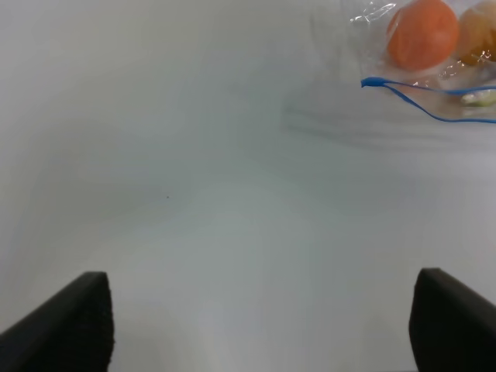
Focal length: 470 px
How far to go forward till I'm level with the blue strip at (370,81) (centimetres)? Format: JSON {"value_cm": 35}
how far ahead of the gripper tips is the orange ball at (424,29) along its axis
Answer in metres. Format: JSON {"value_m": 0.34}
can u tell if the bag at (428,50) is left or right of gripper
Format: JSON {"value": "right"}
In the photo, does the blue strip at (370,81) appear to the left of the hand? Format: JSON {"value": false}
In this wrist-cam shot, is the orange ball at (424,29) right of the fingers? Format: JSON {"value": true}
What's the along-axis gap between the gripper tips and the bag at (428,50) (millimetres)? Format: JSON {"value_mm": 339}
